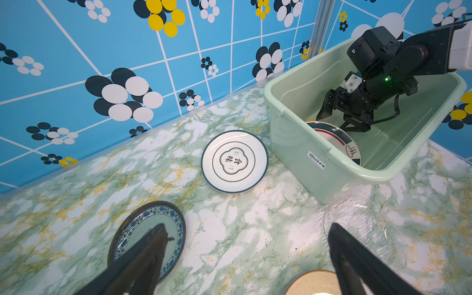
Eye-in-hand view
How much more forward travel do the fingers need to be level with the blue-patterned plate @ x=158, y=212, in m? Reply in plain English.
That'd be 0.209 m.
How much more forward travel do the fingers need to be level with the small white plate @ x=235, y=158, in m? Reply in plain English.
That'd be 0.327 m.
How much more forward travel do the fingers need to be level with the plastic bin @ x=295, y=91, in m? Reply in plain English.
That'd be 0.348 m.
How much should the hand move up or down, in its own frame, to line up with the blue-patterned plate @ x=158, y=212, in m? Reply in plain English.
Go 0.229 m down.
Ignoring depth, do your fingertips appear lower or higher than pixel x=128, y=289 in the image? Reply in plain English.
The fingertips are higher in the image.
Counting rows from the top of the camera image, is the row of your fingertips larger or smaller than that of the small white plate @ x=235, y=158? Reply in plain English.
The row number is larger for the fingertips.
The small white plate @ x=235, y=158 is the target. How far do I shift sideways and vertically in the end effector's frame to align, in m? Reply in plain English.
Go 0.026 m left and 0.168 m down.
